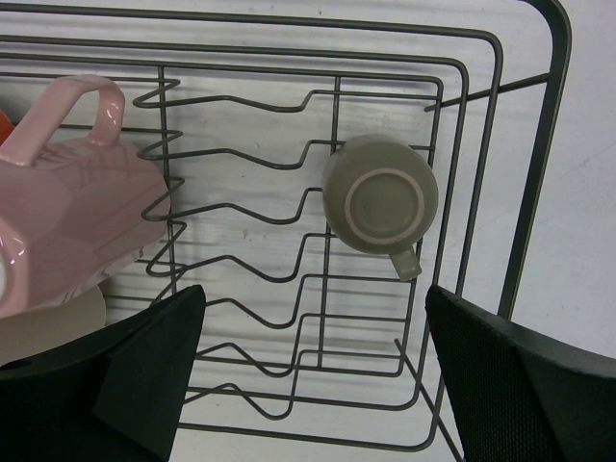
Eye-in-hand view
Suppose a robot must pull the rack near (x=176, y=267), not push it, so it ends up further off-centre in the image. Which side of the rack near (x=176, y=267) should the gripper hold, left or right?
left
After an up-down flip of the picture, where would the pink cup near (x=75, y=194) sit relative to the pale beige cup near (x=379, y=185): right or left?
left
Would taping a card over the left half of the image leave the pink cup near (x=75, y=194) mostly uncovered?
no
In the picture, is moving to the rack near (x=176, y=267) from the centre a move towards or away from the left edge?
towards
